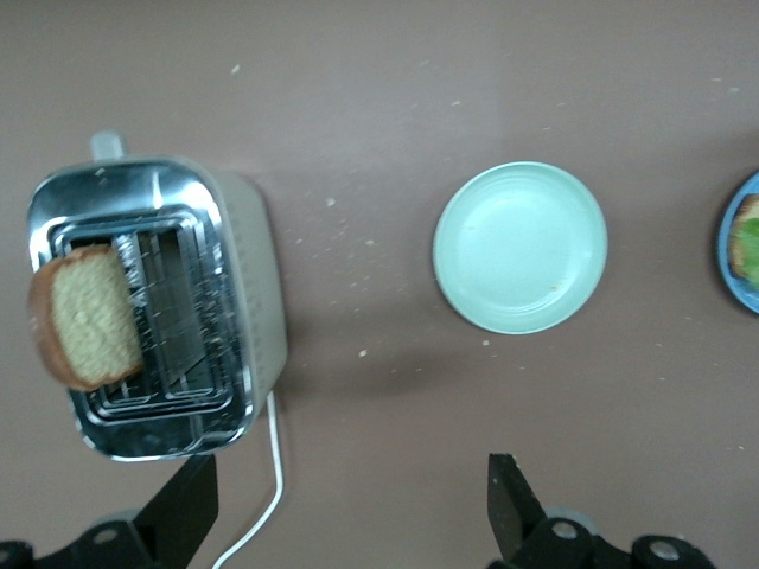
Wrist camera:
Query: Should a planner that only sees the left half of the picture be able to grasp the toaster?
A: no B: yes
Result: B
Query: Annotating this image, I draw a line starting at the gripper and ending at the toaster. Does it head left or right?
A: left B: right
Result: A
